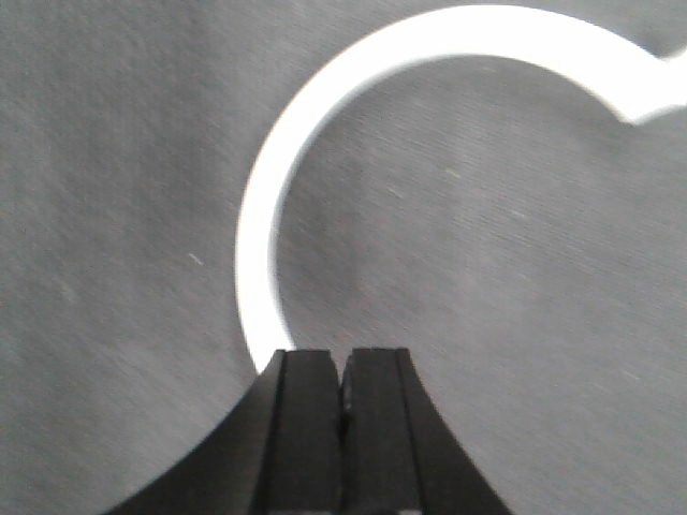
> What distance separates the spot at [289, 364] from the spot at [171, 106] (inches)?
5
> What depth does the camera see the spot at [171, 106] at (inches)?
7
> The spot at [676, 394] further away than the spot at [289, 364]? Reply YES or NO.
YES
